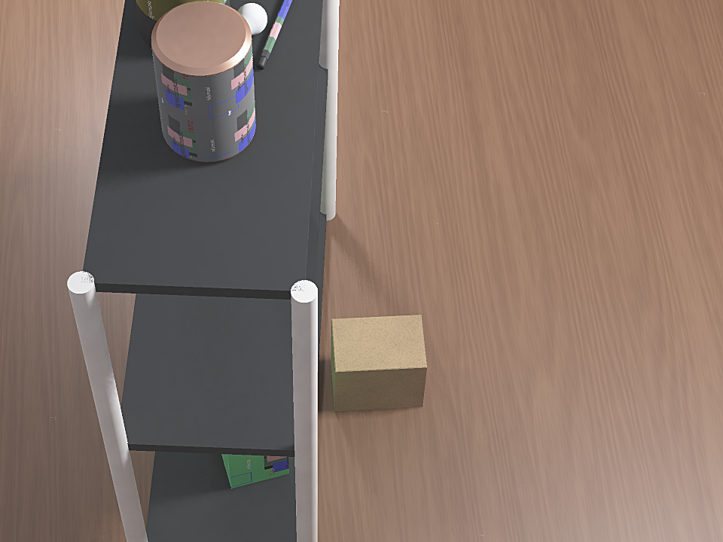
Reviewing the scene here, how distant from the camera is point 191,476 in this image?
5.446 feet

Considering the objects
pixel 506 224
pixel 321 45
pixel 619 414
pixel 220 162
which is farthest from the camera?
pixel 506 224

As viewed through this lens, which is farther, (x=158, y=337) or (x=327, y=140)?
(x=327, y=140)

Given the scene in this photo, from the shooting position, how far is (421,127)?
1.943 metres

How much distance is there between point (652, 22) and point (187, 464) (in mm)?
849

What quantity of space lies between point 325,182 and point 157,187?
0.578 meters

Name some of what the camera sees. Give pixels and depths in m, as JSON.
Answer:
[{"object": "can", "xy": [205, 80], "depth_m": 1.167}]

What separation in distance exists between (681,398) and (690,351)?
6.2 centimetres

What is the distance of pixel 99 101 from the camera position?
195.4 cm

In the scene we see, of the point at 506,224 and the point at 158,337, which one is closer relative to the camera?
the point at 158,337

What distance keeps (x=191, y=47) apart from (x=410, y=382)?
605mm

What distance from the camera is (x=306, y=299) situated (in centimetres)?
118.2

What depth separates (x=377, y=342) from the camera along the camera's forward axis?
5.483 ft

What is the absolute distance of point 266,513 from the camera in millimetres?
1638

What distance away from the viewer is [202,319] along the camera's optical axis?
146.9 cm

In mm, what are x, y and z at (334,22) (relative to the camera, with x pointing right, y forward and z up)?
(-27, 1588, 246)

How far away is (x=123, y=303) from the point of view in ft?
5.876

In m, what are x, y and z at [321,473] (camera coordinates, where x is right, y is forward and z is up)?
(-0.041, 1.678, -0.212)
